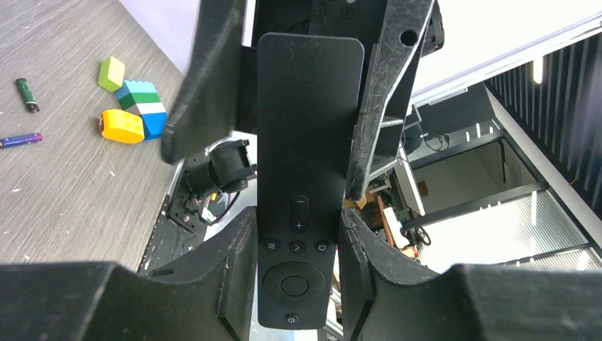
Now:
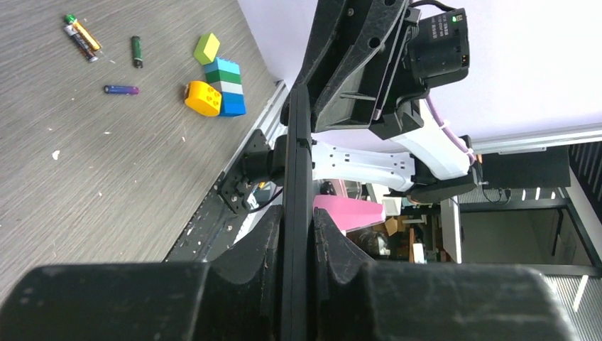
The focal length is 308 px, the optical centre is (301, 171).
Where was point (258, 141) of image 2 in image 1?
[197, 154]
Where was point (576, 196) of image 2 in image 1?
[508, 124]
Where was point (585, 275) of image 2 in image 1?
[533, 191]
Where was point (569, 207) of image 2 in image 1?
[506, 136]
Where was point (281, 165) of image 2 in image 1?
[224, 171]
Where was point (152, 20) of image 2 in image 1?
[37, 57]
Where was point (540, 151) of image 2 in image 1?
[463, 93]
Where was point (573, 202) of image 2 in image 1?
[508, 131]
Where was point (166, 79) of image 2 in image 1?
[73, 117]
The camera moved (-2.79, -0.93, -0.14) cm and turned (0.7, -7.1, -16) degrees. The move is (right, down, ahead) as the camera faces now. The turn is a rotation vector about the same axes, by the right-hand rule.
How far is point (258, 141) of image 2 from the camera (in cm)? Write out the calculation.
Same point in image 1: (197, 154)
Lens distortion: small
With the camera's turn undone = (197, 154) rotated by (-0.7, 7.1, 16) degrees = (245, 136)
Disparity in x = 245 − 258 = -13 px
Pixels from centre = 245 − 301 = -56 px
Depth = (focal length × move right − pixels from centre × move ahead) / disparity = (308 × (-2.79) − (-56) × (-0.14)) / (-13) = (-859.32 − 7.84) / (-13) = -867.16 / (-13) = 66.7 cm
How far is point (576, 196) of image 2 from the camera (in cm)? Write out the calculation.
Same point in image 1: (508, 124)
Lens distortion: small
With the camera's turn undone = (508, 124) rotated by (-0.7, 7.1, 16) degrees = (573, 194)
Disparity in x = 573 − 576 = -3 px, too small to triangulate
Estimated depth ≈ 411.6 cm
